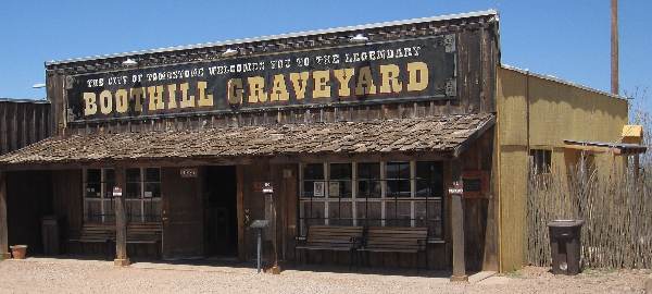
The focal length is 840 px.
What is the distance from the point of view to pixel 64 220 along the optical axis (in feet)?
59.9

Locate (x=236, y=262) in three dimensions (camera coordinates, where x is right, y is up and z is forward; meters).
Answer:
(-1.66, -2.14, 15.58)

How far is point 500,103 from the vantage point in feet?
45.1

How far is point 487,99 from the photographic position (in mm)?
13773

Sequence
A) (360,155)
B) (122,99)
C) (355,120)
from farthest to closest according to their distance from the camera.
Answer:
(122,99), (355,120), (360,155)

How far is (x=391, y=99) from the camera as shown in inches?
582

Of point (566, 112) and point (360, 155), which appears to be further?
point (566, 112)

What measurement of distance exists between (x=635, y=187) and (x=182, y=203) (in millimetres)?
8340

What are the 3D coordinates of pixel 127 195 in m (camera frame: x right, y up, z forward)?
(-4.09, -1.00, 17.39)

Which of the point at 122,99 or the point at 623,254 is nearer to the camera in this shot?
the point at 623,254

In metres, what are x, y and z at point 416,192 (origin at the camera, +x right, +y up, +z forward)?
(1.52, -0.75, 14.09)

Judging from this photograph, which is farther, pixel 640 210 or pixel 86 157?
pixel 86 157

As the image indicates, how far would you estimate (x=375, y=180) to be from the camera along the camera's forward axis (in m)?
14.4

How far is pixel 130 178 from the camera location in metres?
17.3

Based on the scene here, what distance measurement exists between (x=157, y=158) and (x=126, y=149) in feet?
4.70

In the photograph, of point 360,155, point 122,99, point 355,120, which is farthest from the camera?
point 122,99

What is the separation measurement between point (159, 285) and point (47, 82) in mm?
8016

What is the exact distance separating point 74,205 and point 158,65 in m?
3.56

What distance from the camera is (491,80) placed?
13.7 m

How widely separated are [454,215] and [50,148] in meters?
9.14

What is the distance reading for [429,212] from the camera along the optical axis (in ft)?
45.9

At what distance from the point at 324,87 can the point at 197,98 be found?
10.00 feet

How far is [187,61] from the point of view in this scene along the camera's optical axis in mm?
17219
